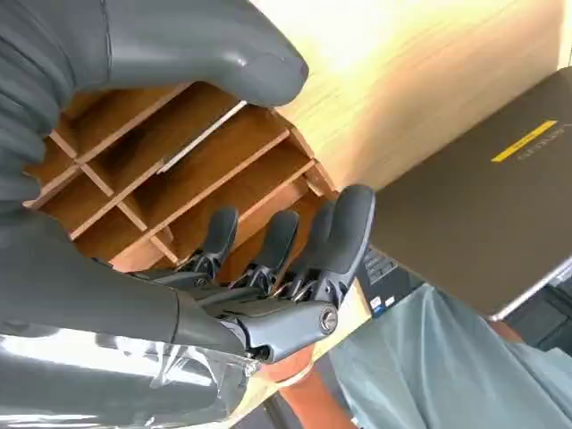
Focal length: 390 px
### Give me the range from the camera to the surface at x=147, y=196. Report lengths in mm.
240 mm

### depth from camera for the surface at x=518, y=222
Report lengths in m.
0.260 m

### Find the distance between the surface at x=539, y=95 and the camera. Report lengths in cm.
43.1 cm

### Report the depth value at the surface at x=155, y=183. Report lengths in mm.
245 mm

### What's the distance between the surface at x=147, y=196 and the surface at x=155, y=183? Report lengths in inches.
0.4 in

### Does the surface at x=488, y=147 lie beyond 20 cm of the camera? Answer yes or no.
yes

